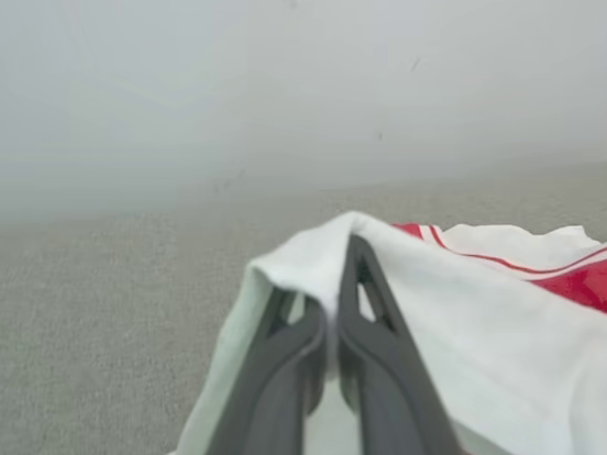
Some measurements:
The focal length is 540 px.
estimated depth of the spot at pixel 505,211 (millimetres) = 385
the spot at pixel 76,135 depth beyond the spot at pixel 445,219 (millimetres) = 188
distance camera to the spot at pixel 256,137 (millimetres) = 615
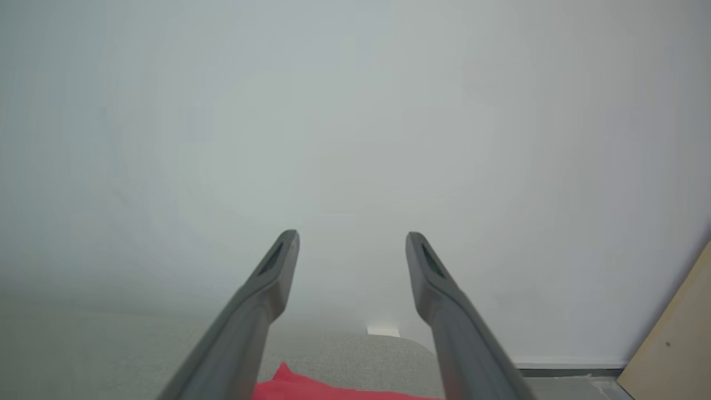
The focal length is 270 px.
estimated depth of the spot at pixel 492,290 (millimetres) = 626
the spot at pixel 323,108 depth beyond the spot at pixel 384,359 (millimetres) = 105
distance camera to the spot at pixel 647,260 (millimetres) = 619
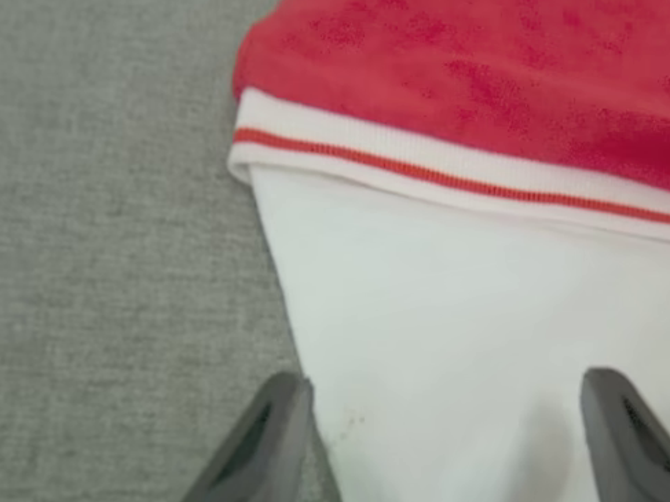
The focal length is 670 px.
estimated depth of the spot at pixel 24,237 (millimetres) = 138
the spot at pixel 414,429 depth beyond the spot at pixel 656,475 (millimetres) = 45
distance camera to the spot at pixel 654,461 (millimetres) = 79
